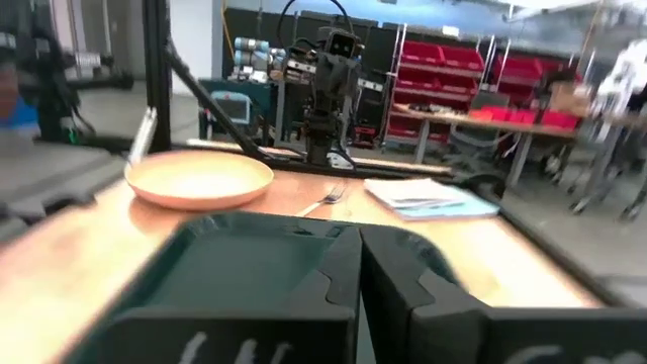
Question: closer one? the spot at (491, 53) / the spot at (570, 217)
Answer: spot at (570, 217)

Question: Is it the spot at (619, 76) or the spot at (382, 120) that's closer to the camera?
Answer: spot at (619, 76)

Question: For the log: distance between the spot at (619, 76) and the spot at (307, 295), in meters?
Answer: 3.79

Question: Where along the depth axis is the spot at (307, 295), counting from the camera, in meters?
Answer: 0.06

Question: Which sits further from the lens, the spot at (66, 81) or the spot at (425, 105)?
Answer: spot at (425, 105)

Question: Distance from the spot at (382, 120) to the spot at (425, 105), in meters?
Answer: 0.52

